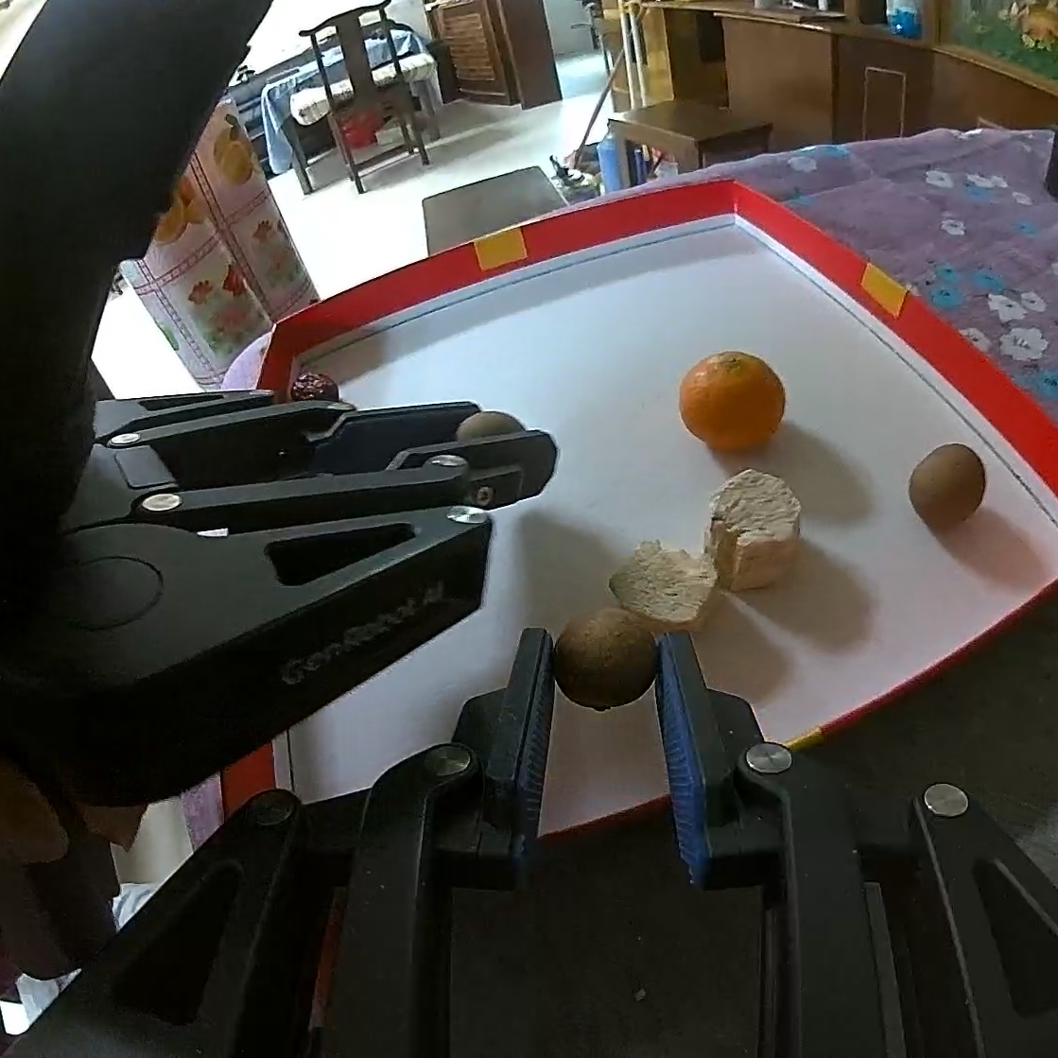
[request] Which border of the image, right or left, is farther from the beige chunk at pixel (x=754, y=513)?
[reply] Left.
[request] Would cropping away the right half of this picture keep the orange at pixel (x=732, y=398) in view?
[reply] No.
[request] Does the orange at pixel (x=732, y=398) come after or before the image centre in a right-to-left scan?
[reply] Before.
